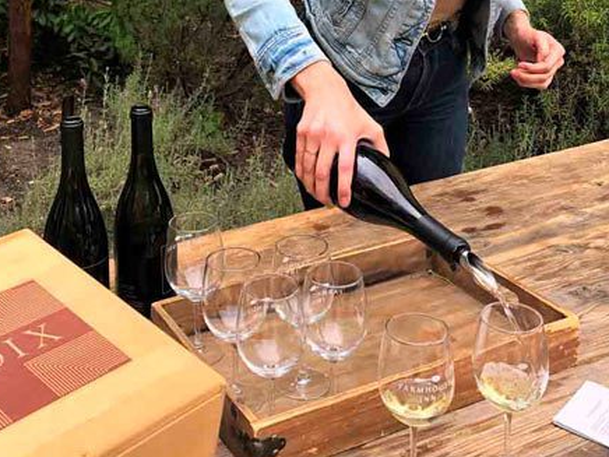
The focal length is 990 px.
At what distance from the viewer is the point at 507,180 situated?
2018mm

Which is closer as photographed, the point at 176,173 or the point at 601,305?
the point at 601,305

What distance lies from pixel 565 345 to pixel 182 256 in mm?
536

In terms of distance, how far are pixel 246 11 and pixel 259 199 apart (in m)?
1.84

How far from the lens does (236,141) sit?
4229mm

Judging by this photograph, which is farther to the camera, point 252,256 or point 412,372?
point 252,256

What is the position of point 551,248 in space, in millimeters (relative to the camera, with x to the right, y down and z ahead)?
(428, 34, 1743)

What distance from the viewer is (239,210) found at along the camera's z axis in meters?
3.27

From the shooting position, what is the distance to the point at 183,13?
3.98m

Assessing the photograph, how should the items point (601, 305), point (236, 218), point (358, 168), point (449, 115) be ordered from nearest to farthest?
1. point (358, 168)
2. point (601, 305)
3. point (449, 115)
4. point (236, 218)

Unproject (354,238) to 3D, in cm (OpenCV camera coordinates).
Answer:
(8, 2, 171)

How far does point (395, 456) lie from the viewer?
3.92ft

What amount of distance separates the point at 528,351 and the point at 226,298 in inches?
14.9

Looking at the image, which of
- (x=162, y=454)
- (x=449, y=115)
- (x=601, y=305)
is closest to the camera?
(x=162, y=454)

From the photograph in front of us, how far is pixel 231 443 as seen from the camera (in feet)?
3.87

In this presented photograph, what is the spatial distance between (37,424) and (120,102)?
118 inches

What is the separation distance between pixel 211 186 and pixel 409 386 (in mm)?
2697

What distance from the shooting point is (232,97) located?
14.1ft

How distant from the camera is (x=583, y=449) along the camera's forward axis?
1.23 metres

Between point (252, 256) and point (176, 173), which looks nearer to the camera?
point (252, 256)

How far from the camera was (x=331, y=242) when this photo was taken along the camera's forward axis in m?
1.69

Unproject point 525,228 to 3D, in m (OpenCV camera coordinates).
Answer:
(0.40, 0.00, 1.82)

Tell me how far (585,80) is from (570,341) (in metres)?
2.96
